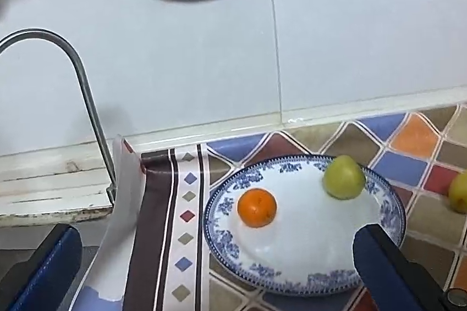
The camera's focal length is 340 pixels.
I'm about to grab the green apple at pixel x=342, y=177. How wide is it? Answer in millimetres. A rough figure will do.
49 millimetres
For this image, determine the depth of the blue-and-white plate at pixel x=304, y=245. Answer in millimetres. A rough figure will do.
318 millimetres
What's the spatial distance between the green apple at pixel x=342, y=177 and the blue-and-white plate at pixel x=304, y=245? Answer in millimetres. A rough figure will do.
88 millimetres
